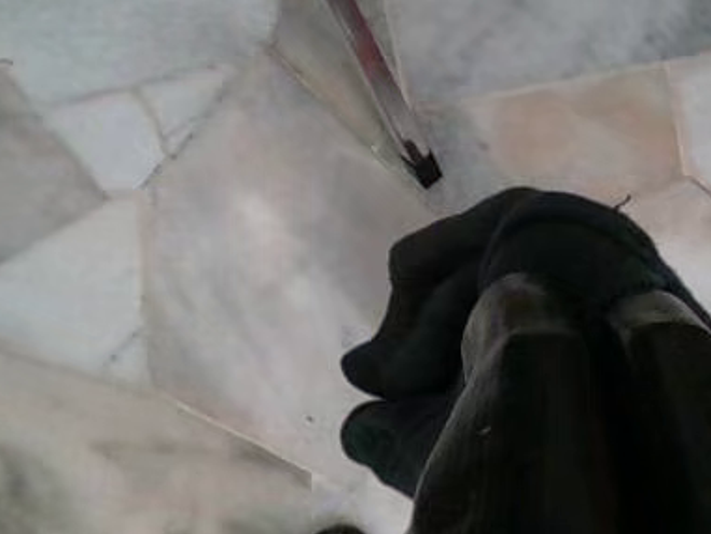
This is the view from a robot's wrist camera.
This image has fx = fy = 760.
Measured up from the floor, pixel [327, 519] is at 0.0 centimeters.
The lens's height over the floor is 68.4 centimeters.
